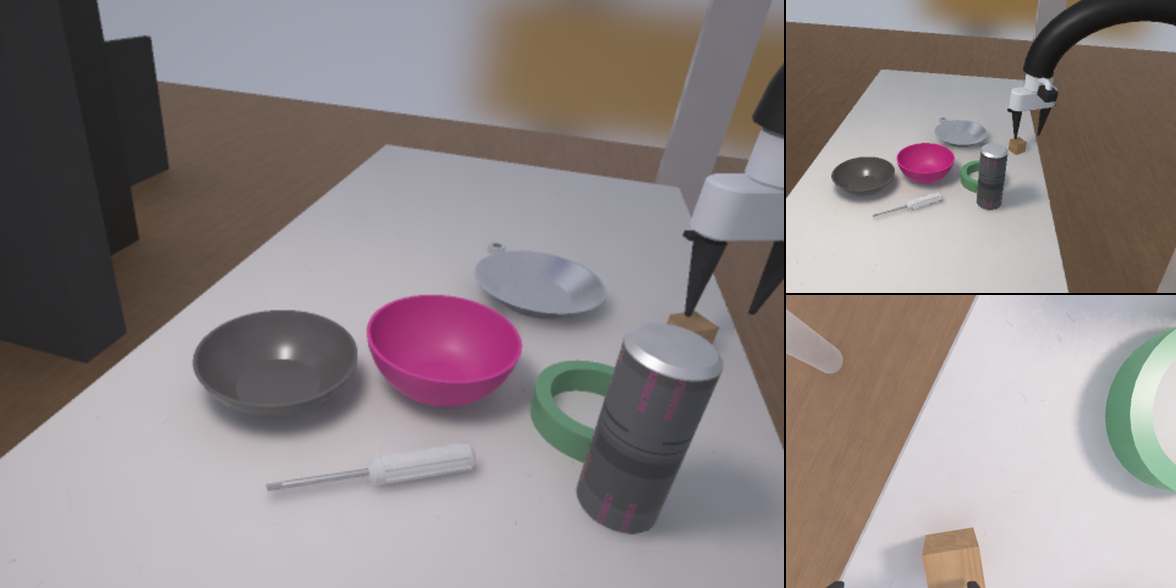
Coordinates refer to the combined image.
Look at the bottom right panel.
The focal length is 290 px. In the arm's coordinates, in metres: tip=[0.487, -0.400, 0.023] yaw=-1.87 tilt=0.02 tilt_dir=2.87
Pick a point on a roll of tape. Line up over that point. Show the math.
Roll of tape: at (1138, 406)
Where the gripper would land: (913, 555)
Error right in the image ≈ 0.124 m
Error up in the image ≈ 0.094 m
Image right, in the arm's axes = (cos(yaw), sin(yaw)) = (cos(-1.87), sin(-1.87)) = (-0.295, -0.956)
Image up, in the arm's axes = (-sin(yaw), cos(yaw)) = (0.956, -0.295)
Move = error right * image right + error up * image up = 0.124 * (-0.295, -0.956) + 0.094 * (0.956, -0.295) = (0.053, -0.146) m
Goal = tip + move = (0.487, -0.400) + (0.053, -0.146) = (0.540, -0.546) m
Length of the move = sqrt(0.053^2 + (-0.146)^2) = 0.155 m
Lined up before the move (within 0.02 m)? 0.155 >= 0.02, so no
